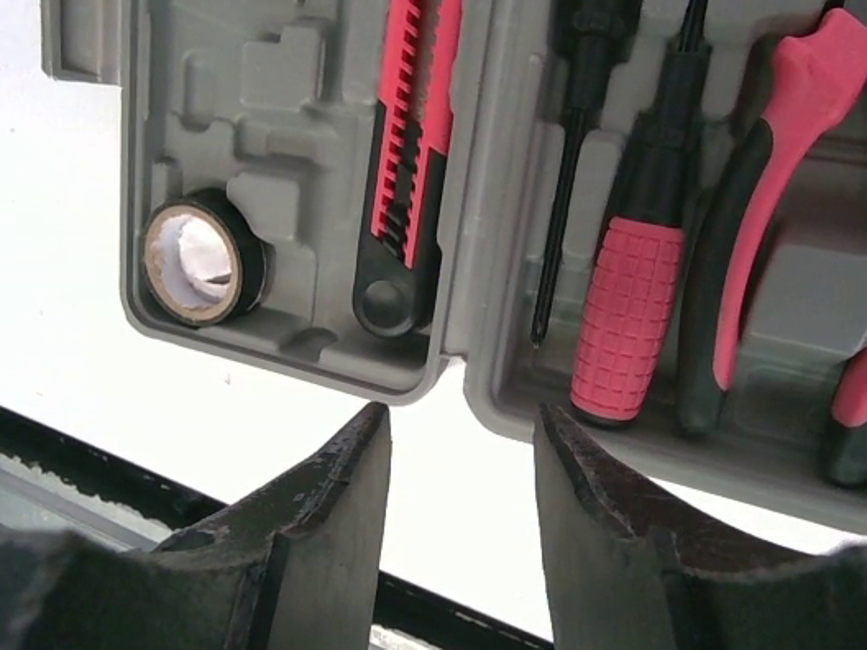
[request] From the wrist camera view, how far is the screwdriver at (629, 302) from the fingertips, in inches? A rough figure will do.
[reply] 2 inches
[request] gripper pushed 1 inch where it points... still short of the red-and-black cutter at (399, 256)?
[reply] yes
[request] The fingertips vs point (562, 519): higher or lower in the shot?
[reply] higher
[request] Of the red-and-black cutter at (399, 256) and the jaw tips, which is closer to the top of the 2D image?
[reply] the red-and-black cutter at (399, 256)
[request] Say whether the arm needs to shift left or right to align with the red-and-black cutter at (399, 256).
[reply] left
